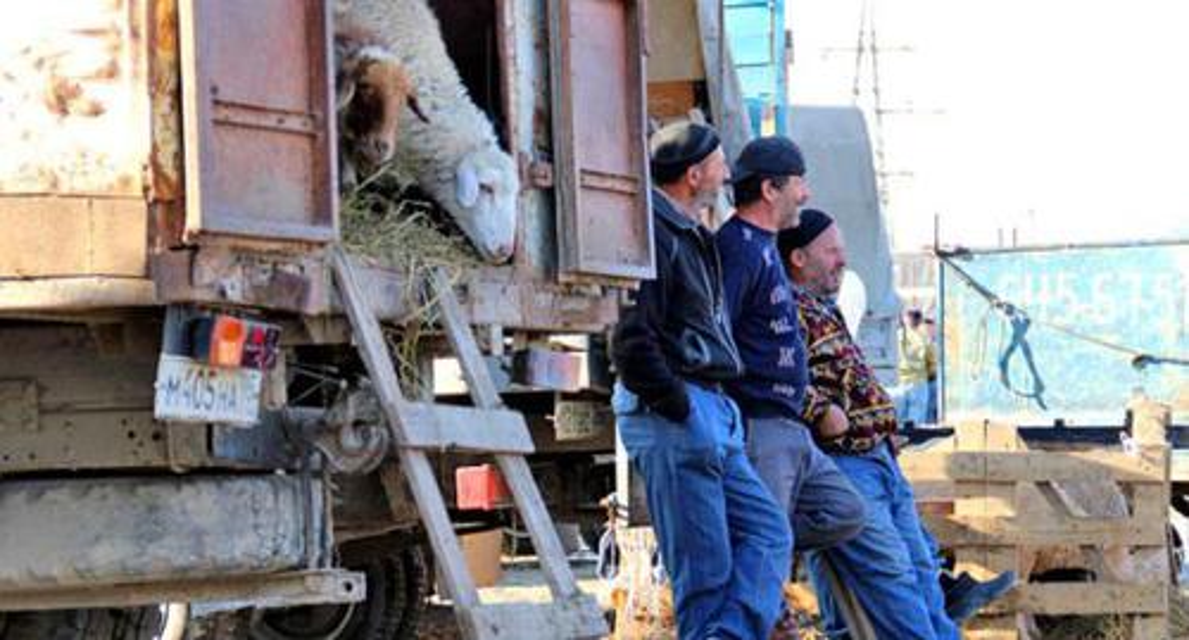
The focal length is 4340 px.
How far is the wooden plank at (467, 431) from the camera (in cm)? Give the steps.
Edge pixels: (400, 423), (529, 432)
Real span ≈ 32.7 cm
Apparent span = √((529 − 400)² + (432 − 423)²) = 129 px
Depth = focal length × real span / apparent span = 4340 × 32.7 / 129 = 1100.1 cm
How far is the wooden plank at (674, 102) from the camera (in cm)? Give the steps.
Edge pixels: (647, 100), (695, 100)
Real span ≈ 21.5 cm
Apparent span = 695 − 647 = 48 px
Depth = focal length × real span / apparent span = 4340 × 21.5 / 48 = 1944.0 cm
